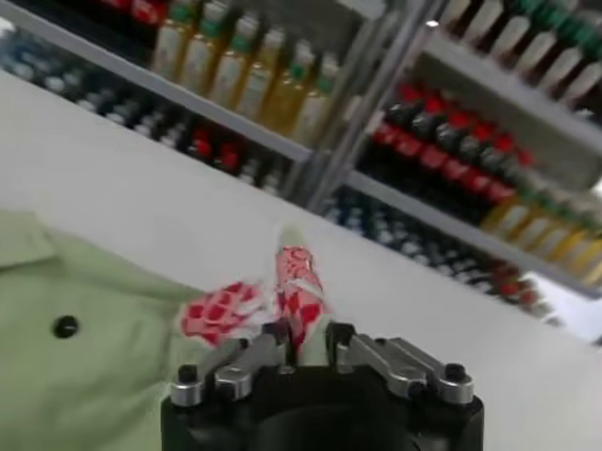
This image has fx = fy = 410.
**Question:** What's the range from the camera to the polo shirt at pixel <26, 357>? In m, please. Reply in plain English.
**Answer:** The polo shirt at pixel <26, 357> appears at a camera distance of 0.238 m.

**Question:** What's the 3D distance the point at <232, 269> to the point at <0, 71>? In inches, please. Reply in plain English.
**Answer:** The Euclidean distance from the point at <232, 269> to the point at <0, 71> measures 15.3 in.

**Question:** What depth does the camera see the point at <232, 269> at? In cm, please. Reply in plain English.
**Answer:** The range from the camera to the point at <232, 269> is 40.0 cm.

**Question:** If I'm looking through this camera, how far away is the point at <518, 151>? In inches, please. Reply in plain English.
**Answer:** Looking through the camera, the point at <518, 151> is about 43.0 in away.

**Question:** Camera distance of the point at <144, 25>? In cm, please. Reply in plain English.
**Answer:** From the viewpoint of this photo, the point at <144, 25> is 88.6 cm away.

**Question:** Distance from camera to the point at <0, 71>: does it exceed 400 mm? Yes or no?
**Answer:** yes

